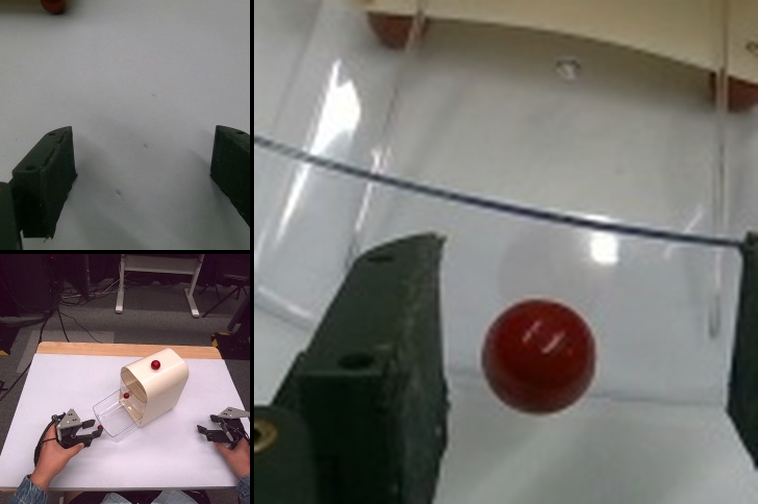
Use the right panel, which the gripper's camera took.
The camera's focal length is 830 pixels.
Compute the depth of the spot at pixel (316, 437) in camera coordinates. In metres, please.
Roughly 0.076 m.

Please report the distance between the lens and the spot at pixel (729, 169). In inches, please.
Roughly 8.4 in.

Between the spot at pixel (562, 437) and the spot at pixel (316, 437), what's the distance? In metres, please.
Roughly 0.083 m.

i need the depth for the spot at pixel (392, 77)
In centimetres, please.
Roughly 22.3 cm.

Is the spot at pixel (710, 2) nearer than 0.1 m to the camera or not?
No.

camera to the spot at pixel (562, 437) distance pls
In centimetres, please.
Roughly 15.2 cm.

